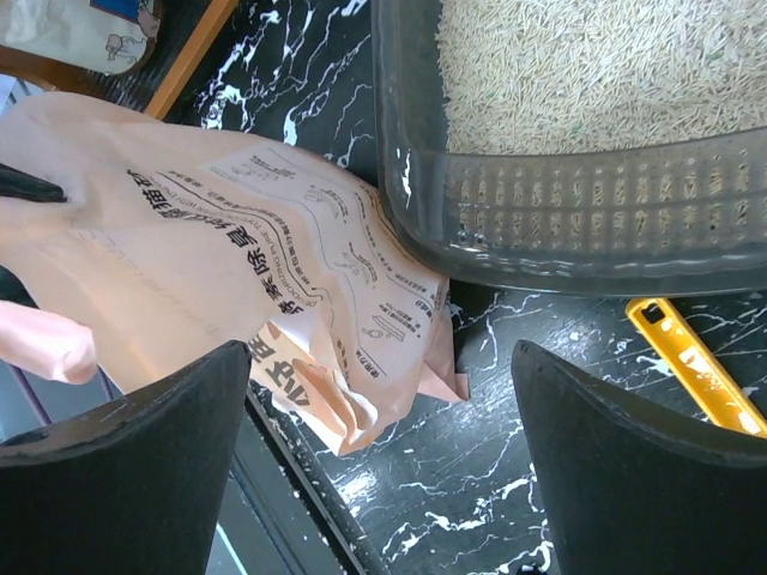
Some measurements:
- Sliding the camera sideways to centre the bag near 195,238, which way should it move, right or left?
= left
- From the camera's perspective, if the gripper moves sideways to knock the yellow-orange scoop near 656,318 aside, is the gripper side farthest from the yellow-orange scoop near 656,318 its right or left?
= left
